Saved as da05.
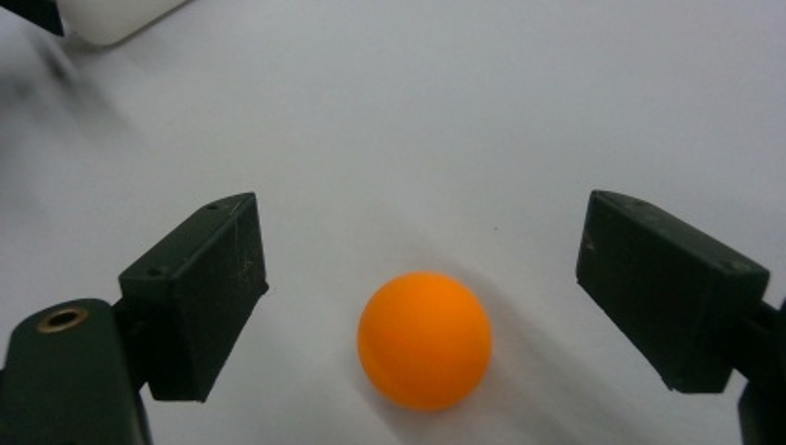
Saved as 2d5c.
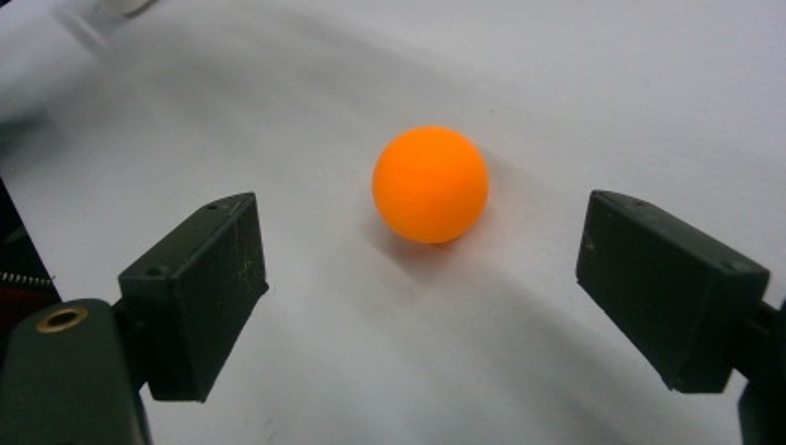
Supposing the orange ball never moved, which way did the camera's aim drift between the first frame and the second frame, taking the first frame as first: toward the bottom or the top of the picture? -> The bottom.
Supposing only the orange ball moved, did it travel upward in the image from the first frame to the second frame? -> Yes.
